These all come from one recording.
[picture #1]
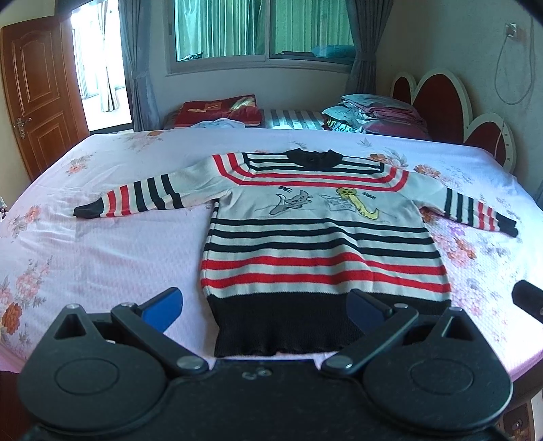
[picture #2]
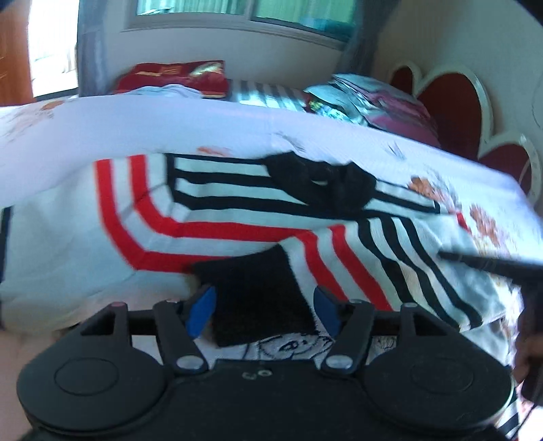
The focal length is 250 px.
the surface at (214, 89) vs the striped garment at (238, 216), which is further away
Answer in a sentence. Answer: From the camera's viewpoint, the farther of the surface at (214, 89) and the striped garment at (238, 216) is the surface at (214, 89).
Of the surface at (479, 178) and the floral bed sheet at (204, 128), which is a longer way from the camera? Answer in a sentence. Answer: Checking the surface at (479, 178) against the floral bed sheet at (204, 128), the farther from the camera turns out to be the surface at (479, 178).
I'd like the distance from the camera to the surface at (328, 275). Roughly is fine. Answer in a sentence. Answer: The range from the camera to the surface at (328, 275) is 20 cm.
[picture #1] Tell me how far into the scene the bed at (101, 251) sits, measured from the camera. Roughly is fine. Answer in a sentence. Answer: From the lens, the bed at (101, 251) is about 40 cm away.
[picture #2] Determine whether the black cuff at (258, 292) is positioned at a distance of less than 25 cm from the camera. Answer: Yep
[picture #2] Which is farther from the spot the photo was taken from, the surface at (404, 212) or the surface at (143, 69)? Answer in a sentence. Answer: From the camera's viewpoint, the farther of the surface at (404, 212) and the surface at (143, 69) is the surface at (143, 69).
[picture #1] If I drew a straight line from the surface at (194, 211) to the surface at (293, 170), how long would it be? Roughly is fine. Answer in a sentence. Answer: The Euclidean distance from the surface at (194, 211) to the surface at (293, 170) measures 28 cm.
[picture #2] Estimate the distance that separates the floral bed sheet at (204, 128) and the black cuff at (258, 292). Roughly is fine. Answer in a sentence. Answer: Measured in 3D, the distance from the floral bed sheet at (204, 128) to the black cuff at (258, 292) is 28 cm.
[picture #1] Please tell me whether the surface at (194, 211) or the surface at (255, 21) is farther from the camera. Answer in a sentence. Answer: Of the surface at (194, 211) and the surface at (255, 21), the camera is farther from the surface at (255, 21).
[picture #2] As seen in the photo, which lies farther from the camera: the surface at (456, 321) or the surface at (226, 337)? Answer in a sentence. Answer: Of the surface at (456, 321) and the surface at (226, 337), the more remote from the camera is the surface at (456, 321).
